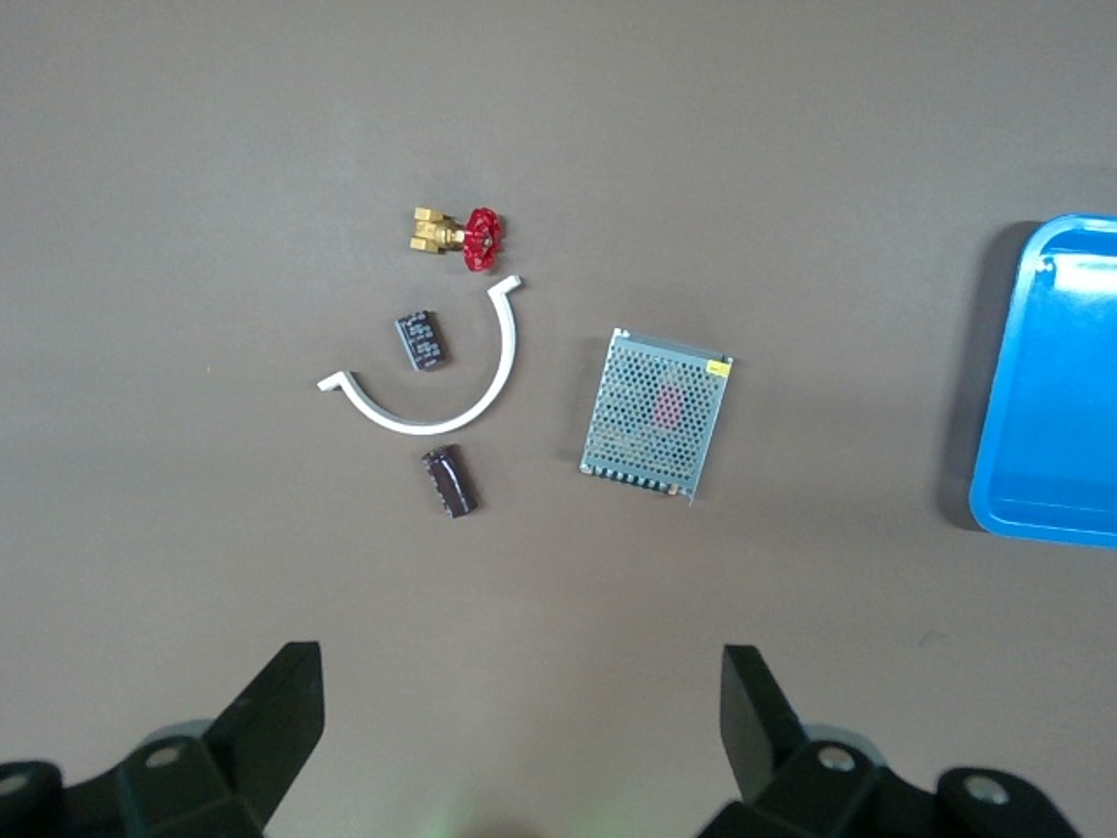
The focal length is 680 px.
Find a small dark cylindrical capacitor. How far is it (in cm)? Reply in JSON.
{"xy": [444, 461], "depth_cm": 59.6}
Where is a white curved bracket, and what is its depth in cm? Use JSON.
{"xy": [342, 379], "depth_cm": 58.8}
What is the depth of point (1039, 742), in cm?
63.2
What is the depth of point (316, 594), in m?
0.651
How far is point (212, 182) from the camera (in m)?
0.585
